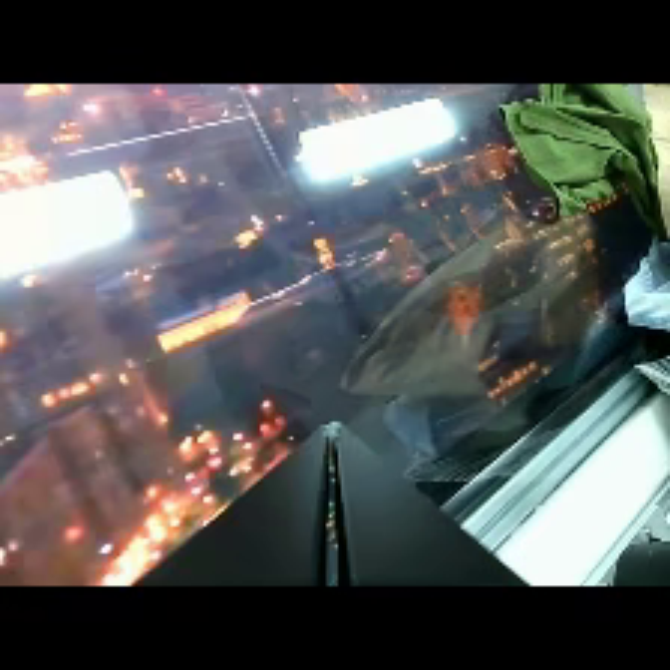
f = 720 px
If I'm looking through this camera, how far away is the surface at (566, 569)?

approx. 69 centimetres

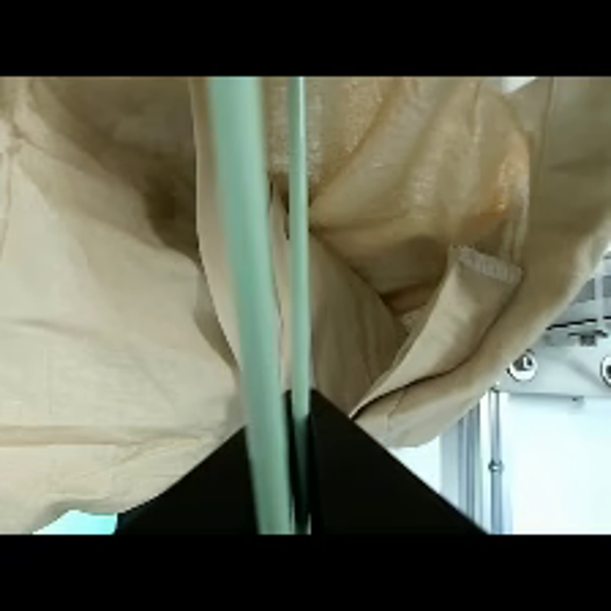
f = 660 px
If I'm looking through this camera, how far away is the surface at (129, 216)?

approx. 30 centimetres

